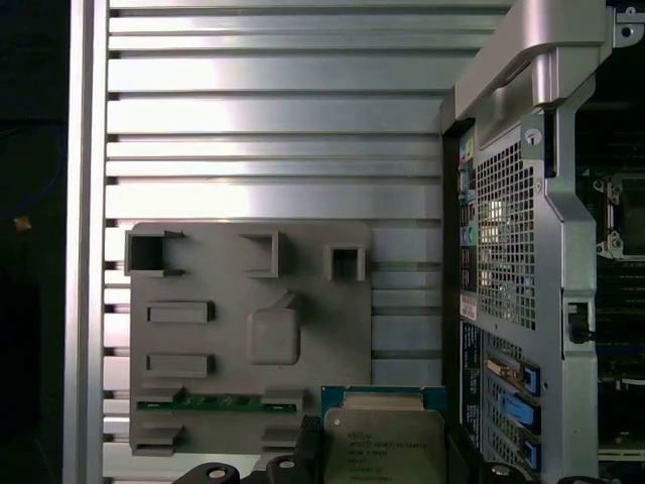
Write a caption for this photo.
A robot gripper handles a computer part beside a grey fixture and a metal computer case.

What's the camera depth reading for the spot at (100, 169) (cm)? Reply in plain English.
That's 36.8 centimetres.

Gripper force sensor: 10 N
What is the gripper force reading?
10 N

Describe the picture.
A gripper holds a computer processor near a grey fixture on a ridged metal surface, with an open computer case on the right.

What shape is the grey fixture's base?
It is roughly square with rounded corners.

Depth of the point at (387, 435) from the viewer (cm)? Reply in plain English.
12.1 centimetres from the camera.

